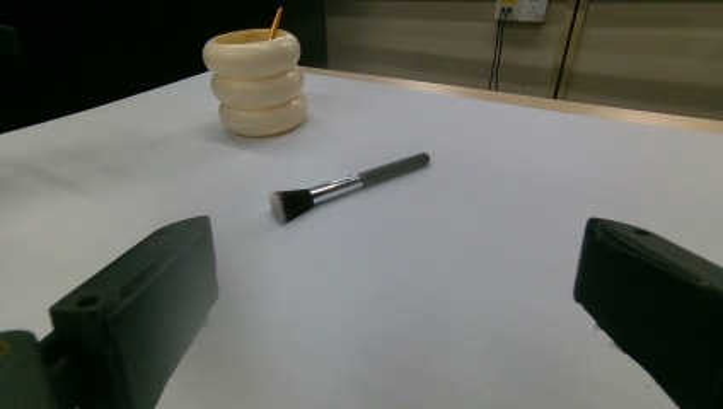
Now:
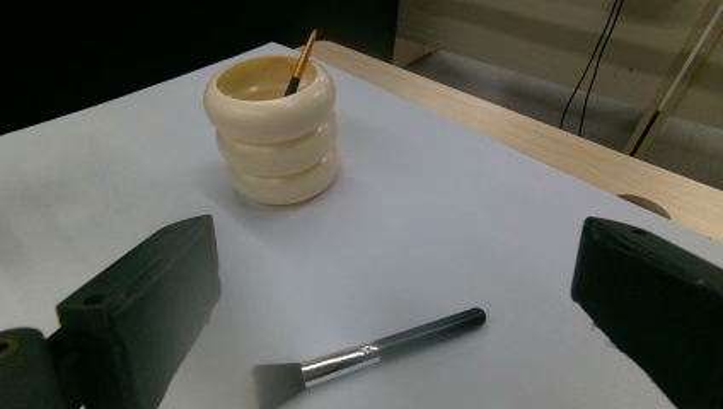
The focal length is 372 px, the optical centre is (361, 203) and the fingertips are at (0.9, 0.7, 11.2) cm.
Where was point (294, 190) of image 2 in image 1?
[274, 121]
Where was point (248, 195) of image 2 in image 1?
[237, 129]
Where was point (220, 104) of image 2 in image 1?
[216, 50]
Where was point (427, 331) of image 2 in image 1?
[393, 165]
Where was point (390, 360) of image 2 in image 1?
[371, 186]
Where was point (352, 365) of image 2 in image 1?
[344, 187]
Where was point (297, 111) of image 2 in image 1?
[272, 52]
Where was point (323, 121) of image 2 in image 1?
[291, 68]
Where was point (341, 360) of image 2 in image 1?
[337, 186]
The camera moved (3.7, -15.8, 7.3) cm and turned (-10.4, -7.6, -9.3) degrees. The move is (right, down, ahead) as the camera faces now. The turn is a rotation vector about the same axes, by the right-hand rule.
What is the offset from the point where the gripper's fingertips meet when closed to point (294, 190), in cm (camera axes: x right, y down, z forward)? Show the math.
Same point in image 1: (274, 121)
Lens distortion: small
Corrected for the turn = (274, 121) rotated by (10.4, 7.6, 9.3) degrees = (341, 39)
Disparity in y = 39 - 190 = -151 px
Pixels from centre = 39 - 203 = -164 px
Depth = (focal length · move down - pixels from centre · move ahead) / disparity = (372 · (-15.8) - (-164) · 7.3) / (-151) = (-5877.6 - (-1197.2)) / (-151) = -4680.4 / (-151) = 31.0 cm
Right of the camera = (x - centre x) · depth / focal length = (294 - 361) · 31.0 / 372 = -5.6 cm
Down from the camera = (y - centre y) · depth / focal length = (190 - 203) · 31.0 / 372 = -1.1 cm
Offset = (right, down, depth) - fingertips = (-5.6, -1.1, 31.0) - (0.9, 0.7, 11.2) = (-6.5, -1.8, 19.8) cm
If I closed now, would that point be between the fingertips? no
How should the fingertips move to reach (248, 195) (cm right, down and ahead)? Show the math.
Same point in image 1: (237, 129)
Lens distortion: small
Corrected for the turn = (237, 129) rotated by (10.4, 7.6, 9.3) degrees = (303, 43)
Disparity in y = 43 - 195 = -152 px
Pixels from centre = 43 - 203 = -160 px
Depth = (focal length · move down - pixels from centre · move ahead) / disparity = (372 · (-15.8) - (-160) · 7.3) / (-152) = (-5877.6 - (-1168)) / (-152) = -4709.6 / (-152) = 31.0 cm
Right of the camera = (x - centre x) · depth / focal length = (248 - 361) · 31.0 / 372 = -9.4 cm
Down from the camera = (y - centre y) · depth / focal length = (195 - 203) · 31.0 / 372 = -0.7 cm
Offset = (right, down, depth) - fingertips = (-9.4, -0.7, 31.0) - (0.9, 0.7, 11.2) = (-10.3, -1.4, 19.8) cm
If I closed now, would that point be between the fingertips? no
